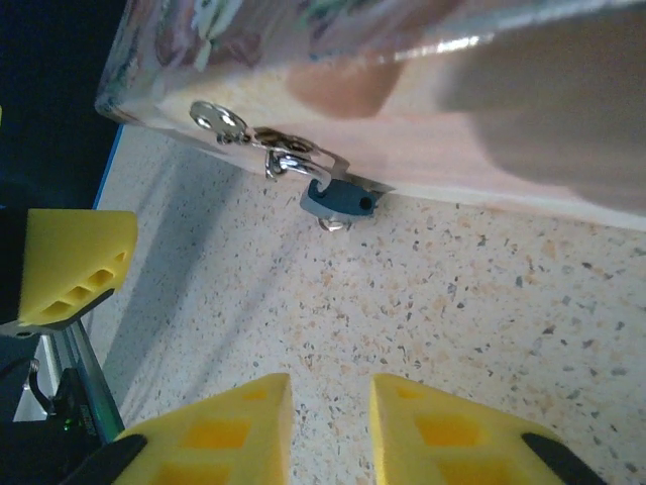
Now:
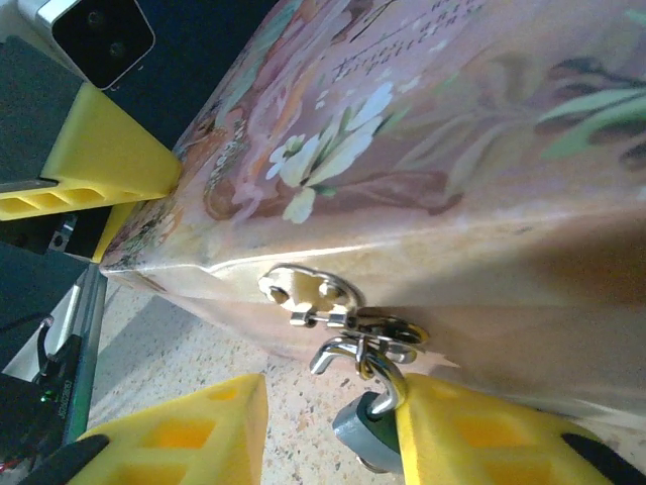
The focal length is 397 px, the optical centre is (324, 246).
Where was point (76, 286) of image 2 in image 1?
[44, 336]
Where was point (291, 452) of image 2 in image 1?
[327, 303]
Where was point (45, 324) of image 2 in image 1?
[32, 370]
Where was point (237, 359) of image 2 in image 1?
[243, 276]
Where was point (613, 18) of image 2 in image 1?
out of view
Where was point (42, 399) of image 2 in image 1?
[66, 428]
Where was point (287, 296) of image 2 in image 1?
moved
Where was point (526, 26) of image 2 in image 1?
out of view
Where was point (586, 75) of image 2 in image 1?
out of view
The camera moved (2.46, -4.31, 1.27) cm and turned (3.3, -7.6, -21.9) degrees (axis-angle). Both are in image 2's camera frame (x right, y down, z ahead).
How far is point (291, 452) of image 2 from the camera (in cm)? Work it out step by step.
In image 1: (327, 303)
Lens distortion: small
Corrected for the turn = (327, 303) rotated by (-3.3, 7.6, 21.9) degrees = (353, 333)
Shift in y = 333 − 452 = -119 px
Pixels from centre = 333 − 246 = 87 px
Depth = (focal length × move down − pixels from centre × move ahead) / shift = (397 × (-4.31) − 87 × 1.27) / (-119) = (-1711.07 − 110.49) / (-119) = -1821.56 / (-119) = 15.3 cm
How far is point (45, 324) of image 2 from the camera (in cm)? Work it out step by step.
In image 1: (32, 370)
Lens distortion: small
Corrected for the turn = (32, 370) rotated by (-3.3, 7.6, 21.9) degrees = (76, 283)
Shift in y = 283 − 324 = -41 px
Pixels from centre = 283 − 246 = 37 px
Depth = (focal length × move down − pixels from centre × move ahead) / shift = (397 × (-4.31) − 37 × 1.27) / (-41) = (-1711.07 − 46.99) / (-41) = -1758.06 / (-41) = 42.9 cm
